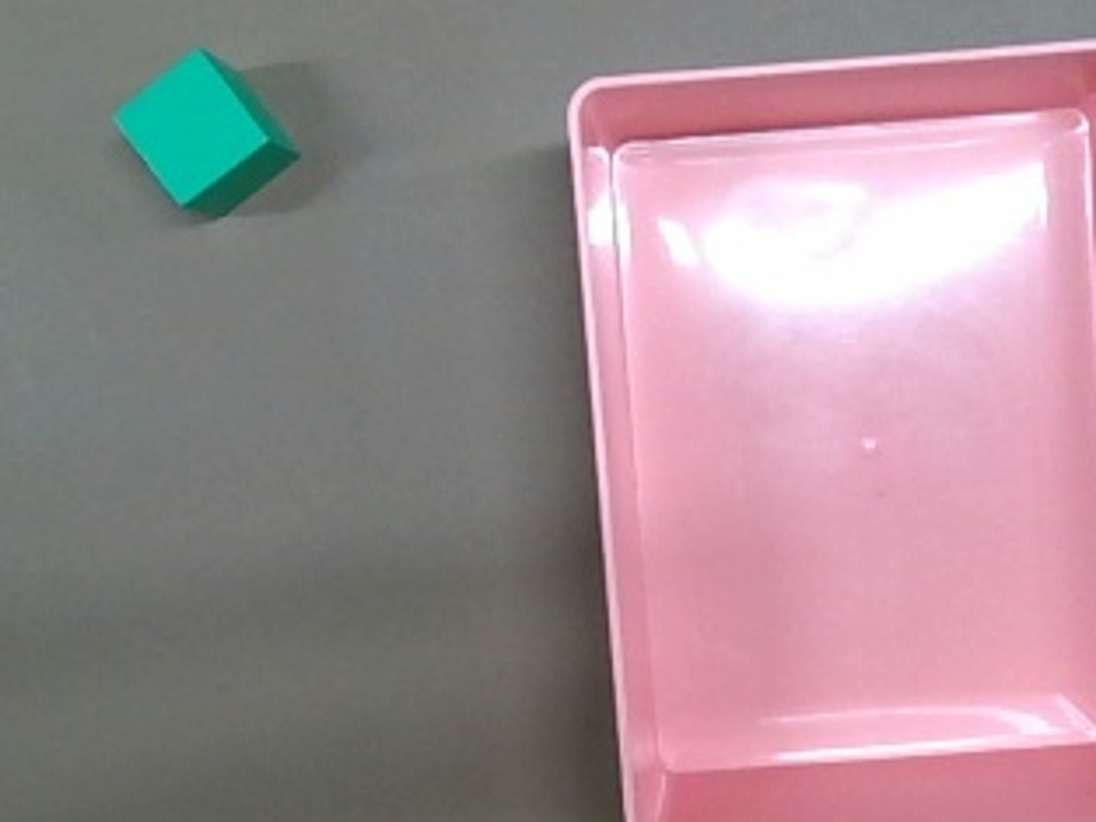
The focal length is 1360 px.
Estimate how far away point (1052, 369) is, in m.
0.626
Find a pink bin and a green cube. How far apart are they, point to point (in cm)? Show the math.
Pink bin: pixel (894, 337), depth: about 62.6 cm
Green cube: pixel (194, 127), depth: about 57.1 cm
Offset in the image plane: about 31.6 cm
Depth offset = 62.6 - 57.1 = 5.5 cm
Straight-line distance = sqrt(offset in the image plane^2 + depth offset^2) = sqrt(31.6^2 + 5.5^2) = 32.1 cm
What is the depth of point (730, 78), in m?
0.524
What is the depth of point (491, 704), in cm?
65.1
